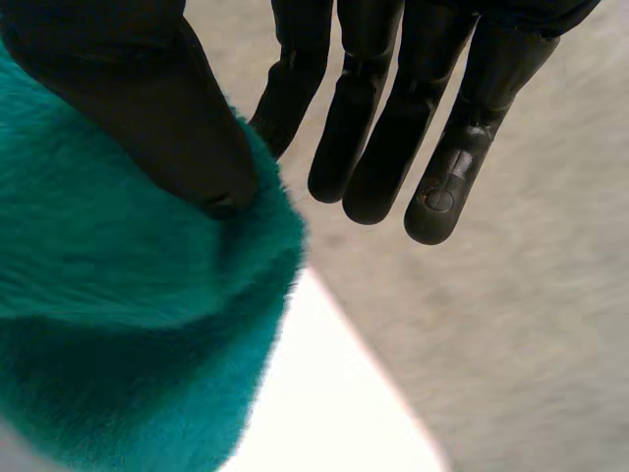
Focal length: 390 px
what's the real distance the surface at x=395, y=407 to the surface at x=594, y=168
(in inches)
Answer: That's roughly 18.8 in.
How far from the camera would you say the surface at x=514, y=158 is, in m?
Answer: Roughly 0.590 m.
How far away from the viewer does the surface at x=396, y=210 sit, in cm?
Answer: Approximately 65.8 cm.
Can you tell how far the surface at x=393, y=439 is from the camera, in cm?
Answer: Close to 56.8 cm.
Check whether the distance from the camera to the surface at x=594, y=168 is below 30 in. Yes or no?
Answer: Yes.
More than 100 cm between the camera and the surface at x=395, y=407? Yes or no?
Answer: No.
